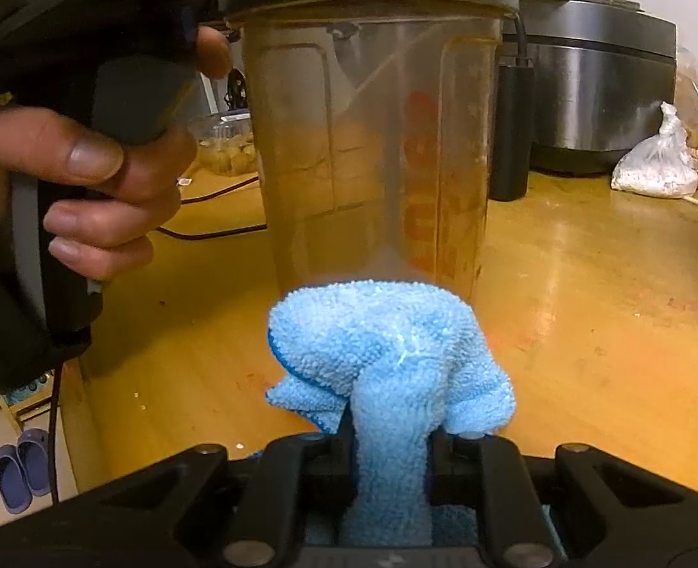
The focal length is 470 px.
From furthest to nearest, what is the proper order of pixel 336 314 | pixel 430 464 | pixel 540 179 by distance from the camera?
pixel 540 179, pixel 336 314, pixel 430 464

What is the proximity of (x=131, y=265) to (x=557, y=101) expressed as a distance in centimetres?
44.9

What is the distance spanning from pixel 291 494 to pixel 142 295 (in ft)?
0.881

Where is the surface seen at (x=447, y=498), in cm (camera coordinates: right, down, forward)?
(1.9, 4.2, 8.6)

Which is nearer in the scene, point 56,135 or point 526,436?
point 56,135

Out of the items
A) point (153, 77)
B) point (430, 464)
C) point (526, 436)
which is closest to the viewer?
point (430, 464)

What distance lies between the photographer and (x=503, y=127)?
39.2cm

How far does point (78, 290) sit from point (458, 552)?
0.606 feet

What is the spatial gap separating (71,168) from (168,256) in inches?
8.95

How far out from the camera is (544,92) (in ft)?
1.481

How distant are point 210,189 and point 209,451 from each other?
0.464 meters

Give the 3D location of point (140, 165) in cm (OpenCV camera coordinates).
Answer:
(-7.5, -4.2, 15.6)

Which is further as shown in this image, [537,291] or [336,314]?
[537,291]

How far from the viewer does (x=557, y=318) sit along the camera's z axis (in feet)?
0.819

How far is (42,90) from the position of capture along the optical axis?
13.3cm

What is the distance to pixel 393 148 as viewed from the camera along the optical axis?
0.130 m

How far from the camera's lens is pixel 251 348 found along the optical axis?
24.3 cm

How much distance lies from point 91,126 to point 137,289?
190 mm

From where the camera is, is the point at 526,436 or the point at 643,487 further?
the point at 526,436

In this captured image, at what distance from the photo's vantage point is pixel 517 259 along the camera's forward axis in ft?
1.042

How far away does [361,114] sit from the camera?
12.4cm

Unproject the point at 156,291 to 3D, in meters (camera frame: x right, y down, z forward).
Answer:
(-0.132, 0.004, 0.308)

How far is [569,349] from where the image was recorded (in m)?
0.224
